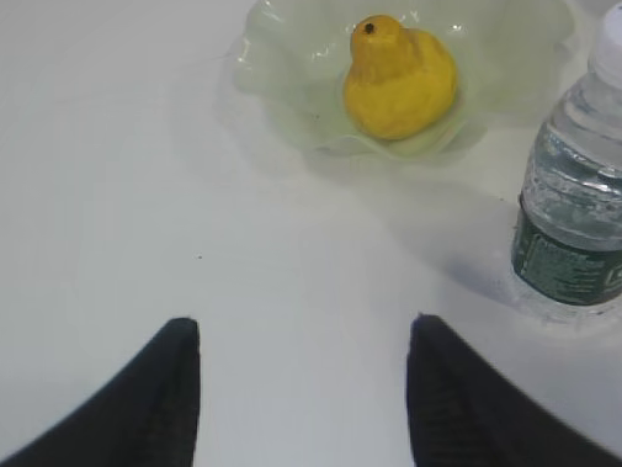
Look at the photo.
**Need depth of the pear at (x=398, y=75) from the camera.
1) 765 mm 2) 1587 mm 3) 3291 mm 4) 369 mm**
4

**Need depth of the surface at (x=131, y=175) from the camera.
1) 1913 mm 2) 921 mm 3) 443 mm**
3

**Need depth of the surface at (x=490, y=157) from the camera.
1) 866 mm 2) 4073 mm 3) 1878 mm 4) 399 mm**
4

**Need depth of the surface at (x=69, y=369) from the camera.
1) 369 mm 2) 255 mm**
1

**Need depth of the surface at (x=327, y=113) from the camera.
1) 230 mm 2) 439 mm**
2

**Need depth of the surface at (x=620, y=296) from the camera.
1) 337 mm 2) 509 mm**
1

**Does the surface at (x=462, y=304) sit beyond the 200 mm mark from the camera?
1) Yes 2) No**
1

